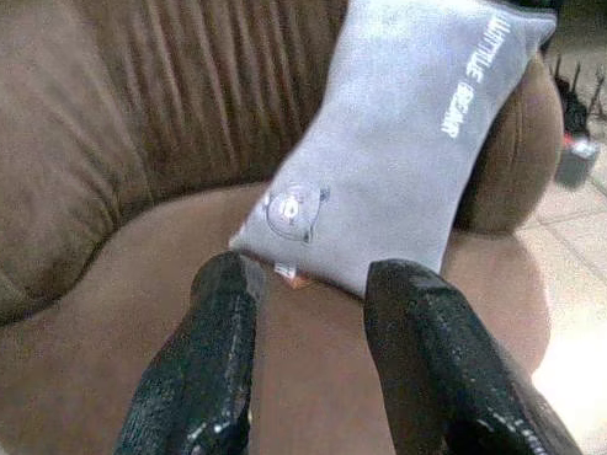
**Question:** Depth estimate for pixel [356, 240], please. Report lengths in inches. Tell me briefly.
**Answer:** That's 22.6 inches.

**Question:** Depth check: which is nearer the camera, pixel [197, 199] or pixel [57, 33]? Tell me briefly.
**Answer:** Pixel [57, 33] is in front.

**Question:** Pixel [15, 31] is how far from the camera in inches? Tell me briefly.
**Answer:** Close to 23.6 inches.

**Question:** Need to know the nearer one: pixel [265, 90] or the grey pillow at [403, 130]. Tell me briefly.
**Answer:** The grey pillow at [403, 130], by the look of it.

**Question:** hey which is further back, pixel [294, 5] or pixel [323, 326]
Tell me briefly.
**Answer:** The farther one is pixel [294, 5].

